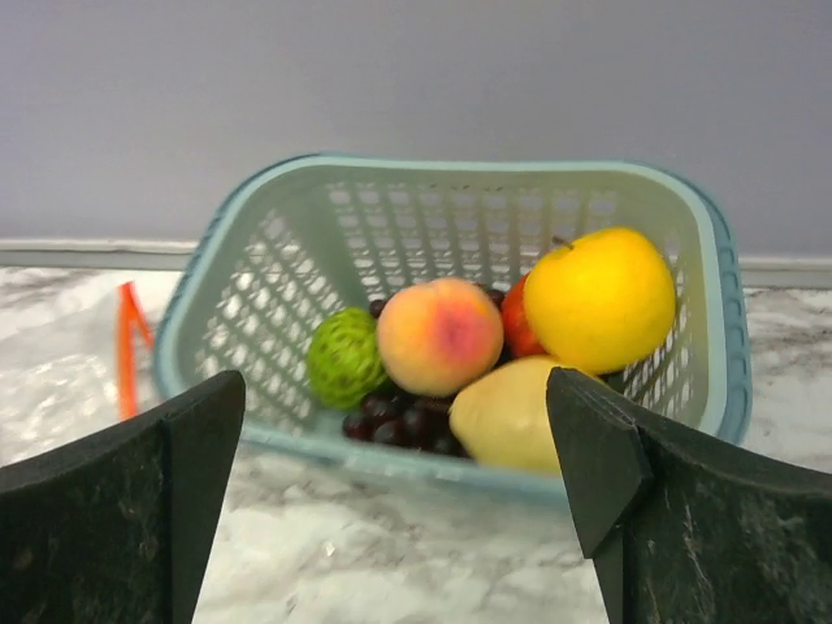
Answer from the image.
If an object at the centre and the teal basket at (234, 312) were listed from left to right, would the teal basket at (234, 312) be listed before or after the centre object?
before
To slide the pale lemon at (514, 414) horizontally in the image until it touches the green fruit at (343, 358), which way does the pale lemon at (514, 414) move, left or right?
left
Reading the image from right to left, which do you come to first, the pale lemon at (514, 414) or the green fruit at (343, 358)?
the pale lemon
